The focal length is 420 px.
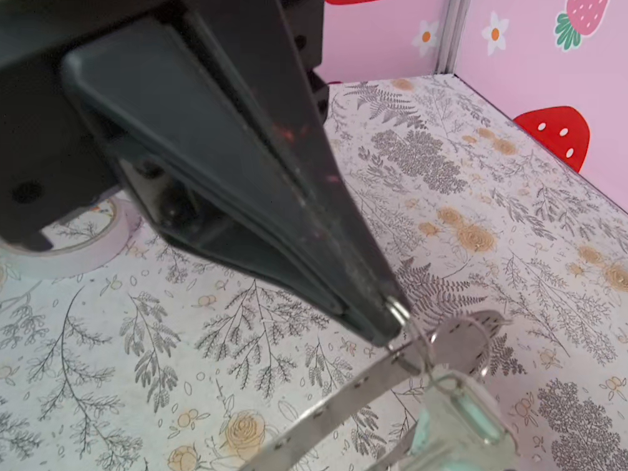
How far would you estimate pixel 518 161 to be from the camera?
574 millimetres

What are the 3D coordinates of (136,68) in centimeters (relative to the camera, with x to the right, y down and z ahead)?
(-3.2, -3.0, 9.2)

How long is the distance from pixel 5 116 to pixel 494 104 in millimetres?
771

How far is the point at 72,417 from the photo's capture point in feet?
1.064

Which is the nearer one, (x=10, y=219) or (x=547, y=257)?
(x=10, y=219)

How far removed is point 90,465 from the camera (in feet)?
0.987

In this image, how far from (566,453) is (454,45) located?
2.328ft

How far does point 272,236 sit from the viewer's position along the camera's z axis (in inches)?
3.94

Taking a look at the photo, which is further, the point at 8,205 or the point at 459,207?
the point at 459,207

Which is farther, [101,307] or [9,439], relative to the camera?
[101,307]

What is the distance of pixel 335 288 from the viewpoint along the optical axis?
96 millimetres

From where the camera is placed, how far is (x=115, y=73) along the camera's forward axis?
0.091 m

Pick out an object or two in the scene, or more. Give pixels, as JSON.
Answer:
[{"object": "translucent tape ring", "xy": [80, 247]}, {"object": "key", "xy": [459, 439]}]

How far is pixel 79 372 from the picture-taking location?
34.9 cm

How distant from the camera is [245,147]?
9.4cm

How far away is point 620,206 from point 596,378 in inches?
12.88

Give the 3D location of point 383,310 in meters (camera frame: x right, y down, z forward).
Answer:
(0.017, 0.016, 0.095)

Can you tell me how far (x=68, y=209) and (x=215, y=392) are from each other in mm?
233
